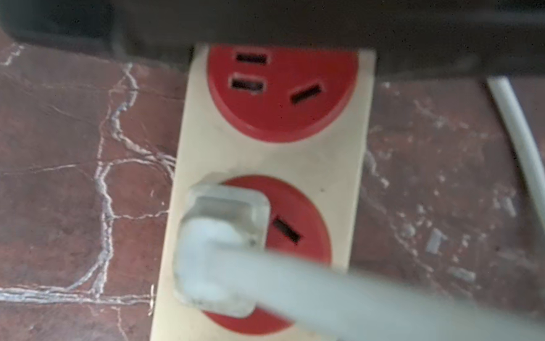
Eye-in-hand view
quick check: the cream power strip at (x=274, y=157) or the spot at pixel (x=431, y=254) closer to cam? cream power strip at (x=274, y=157)
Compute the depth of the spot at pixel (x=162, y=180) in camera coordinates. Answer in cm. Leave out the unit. 13.4
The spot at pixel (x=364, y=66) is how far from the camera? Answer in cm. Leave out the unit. 11.0
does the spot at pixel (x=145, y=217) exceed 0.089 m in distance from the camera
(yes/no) yes
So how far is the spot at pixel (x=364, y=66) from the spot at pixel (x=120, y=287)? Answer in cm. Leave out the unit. 9.3
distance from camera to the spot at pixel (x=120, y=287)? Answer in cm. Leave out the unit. 12.7
